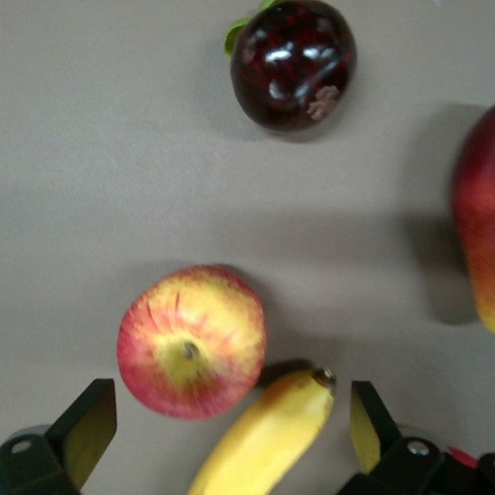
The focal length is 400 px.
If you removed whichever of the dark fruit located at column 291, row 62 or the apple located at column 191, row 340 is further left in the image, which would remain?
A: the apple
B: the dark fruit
B

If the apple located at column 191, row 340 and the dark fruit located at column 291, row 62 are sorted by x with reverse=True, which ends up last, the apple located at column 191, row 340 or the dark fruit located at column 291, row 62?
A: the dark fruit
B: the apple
B

